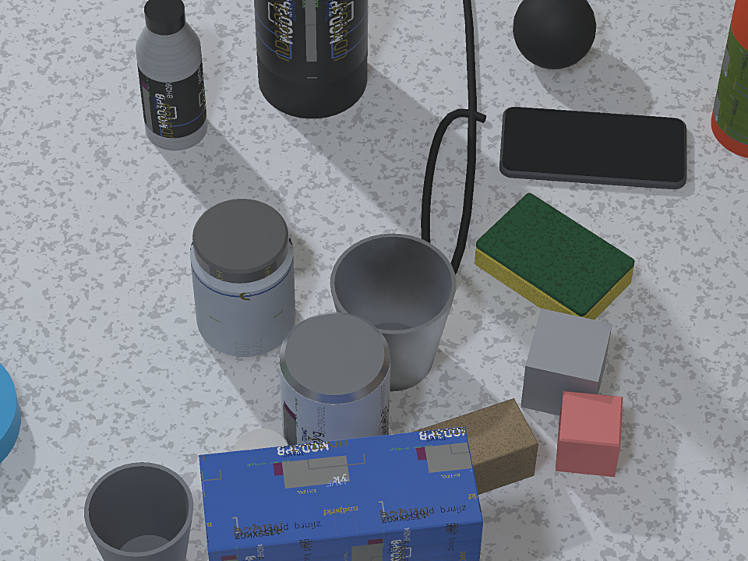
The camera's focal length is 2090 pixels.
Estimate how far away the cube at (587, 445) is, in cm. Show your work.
Real size ≈ 5.6 cm
Edges: (585, 474), (593, 394)
Apparent size = √((593 − 585)² + (474 − 394)²) = 80 px
Depth = focal length × real size ÷ apparent size = 2090 × 5.6 ÷ 80 = 146.3 cm
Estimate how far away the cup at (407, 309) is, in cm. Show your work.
Real size ≈ 9.4 cm
Edges: (361, 240), (436, 351)
Apparent size = √((436 − 361)² + (351 − 240)²) = 134 px
Depth = focal length × real size ÷ apparent size = 2090 × 9.4 ÷ 134 = 146.6 cm
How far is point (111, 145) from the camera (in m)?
1.636
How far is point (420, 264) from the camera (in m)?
1.481
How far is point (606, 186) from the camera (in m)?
1.615
